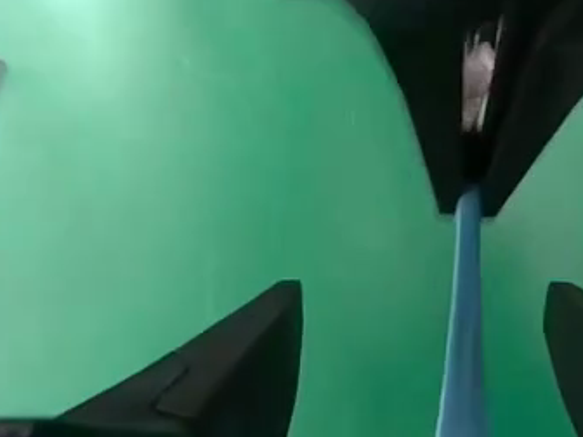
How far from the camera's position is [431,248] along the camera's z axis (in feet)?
0.659

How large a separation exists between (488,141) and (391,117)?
0.419 ft

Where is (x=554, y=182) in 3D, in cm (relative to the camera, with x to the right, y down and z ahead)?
(9.9, -1.3, 19.9)

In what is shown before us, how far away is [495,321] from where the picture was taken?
7.02 inches

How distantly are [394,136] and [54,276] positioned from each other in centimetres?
15.3

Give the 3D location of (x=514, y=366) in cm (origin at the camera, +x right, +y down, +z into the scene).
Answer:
(7.0, 4.7, 16.9)

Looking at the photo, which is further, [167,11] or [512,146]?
[167,11]

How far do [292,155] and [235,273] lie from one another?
5.9 centimetres

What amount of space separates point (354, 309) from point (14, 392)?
0.129 m

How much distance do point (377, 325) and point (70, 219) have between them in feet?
0.494

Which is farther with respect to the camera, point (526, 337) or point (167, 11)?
point (167, 11)

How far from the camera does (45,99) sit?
32.4 centimetres

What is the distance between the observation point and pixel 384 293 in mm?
197

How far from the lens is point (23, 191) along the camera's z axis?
0.937 ft

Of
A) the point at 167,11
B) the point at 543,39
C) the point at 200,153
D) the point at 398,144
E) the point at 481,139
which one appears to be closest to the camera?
the point at 543,39

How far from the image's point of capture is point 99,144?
288 millimetres

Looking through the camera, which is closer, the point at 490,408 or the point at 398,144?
the point at 490,408

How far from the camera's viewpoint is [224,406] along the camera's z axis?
0.067m

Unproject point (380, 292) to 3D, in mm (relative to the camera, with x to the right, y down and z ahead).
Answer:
(32, 26, 198)

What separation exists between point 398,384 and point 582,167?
0.106m

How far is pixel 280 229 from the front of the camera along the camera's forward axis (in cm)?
22.6

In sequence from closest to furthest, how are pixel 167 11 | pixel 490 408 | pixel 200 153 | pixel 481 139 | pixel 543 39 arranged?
pixel 543 39 → pixel 481 139 → pixel 490 408 → pixel 200 153 → pixel 167 11

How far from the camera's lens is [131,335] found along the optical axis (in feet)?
0.725
